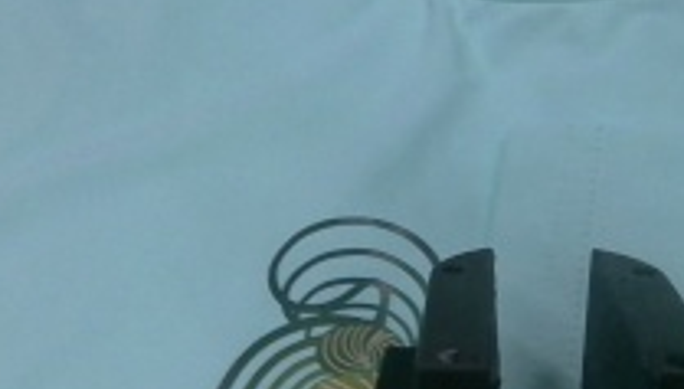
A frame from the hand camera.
dist point x=564, y=246 to point x=518, y=341?
A: 3 centimetres B: 2 centimetres
Answer: A
Point x=518, y=341 or point x=194, y=217, farther from camera?
A: point x=194, y=217 B: point x=518, y=341
Answer: A
Less than 8 centimetres from the camera: is that where point x=345, y=321 is?
A: Yes B: No
Answer: B
quick q: point x=250, y=276 under 6 centimetres from the cam?
A: No B: Yes
Answer: A
In this picture, how far from the camera is point x=126, y=246?
A: 15 centimetres B: 31 centimetres
Answer: A
Point x=564, y=246 is how far from the camera?
A: 13 centimetres B: 24 centimetres
Answer: A
Along the viewing direction, how far away is point x=525, y=145?
A: 31 centimetres B: 144 centimetres C: 67 centimetres D: 15 centimetres
Answer: D
